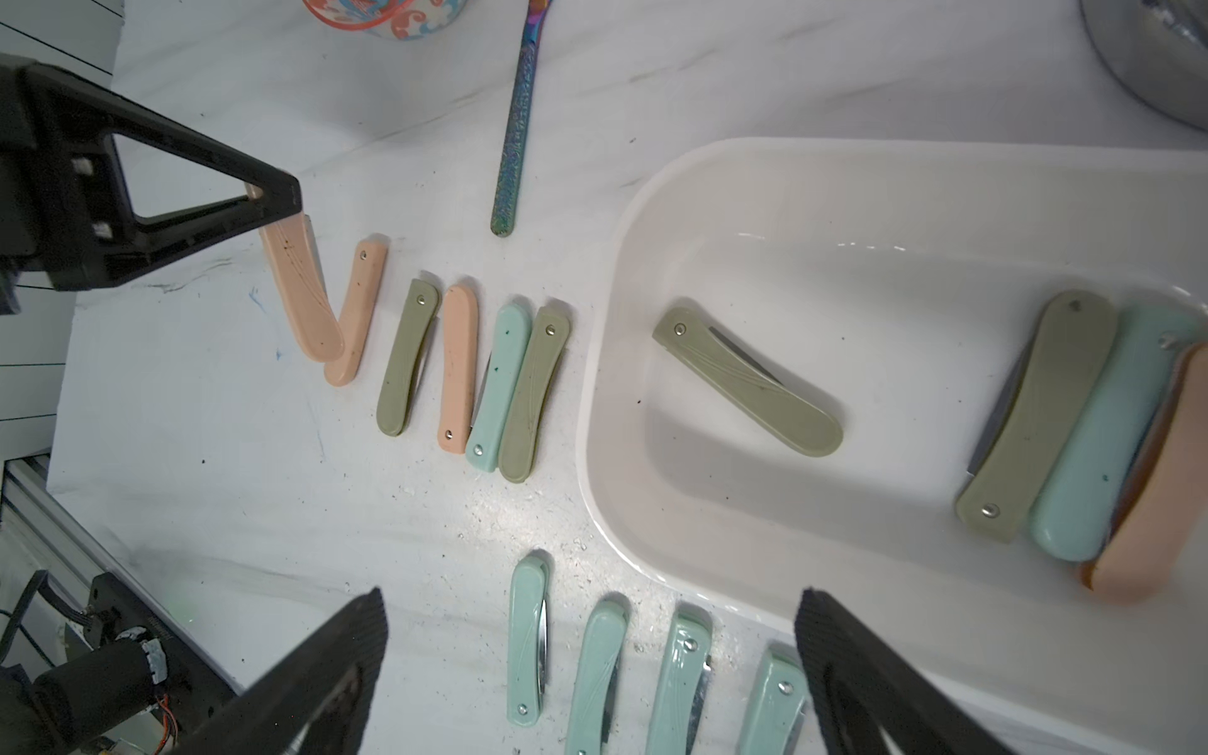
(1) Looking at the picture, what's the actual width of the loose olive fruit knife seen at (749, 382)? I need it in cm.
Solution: It measures about 2.2 cm.
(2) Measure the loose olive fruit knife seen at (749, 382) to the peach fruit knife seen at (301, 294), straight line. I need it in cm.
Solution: Around 24.0 cm.
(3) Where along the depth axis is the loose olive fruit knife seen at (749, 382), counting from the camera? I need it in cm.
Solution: That's 21.7 cm.
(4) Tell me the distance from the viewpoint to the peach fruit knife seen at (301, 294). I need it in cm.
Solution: Its depth is about 22.5 cm.
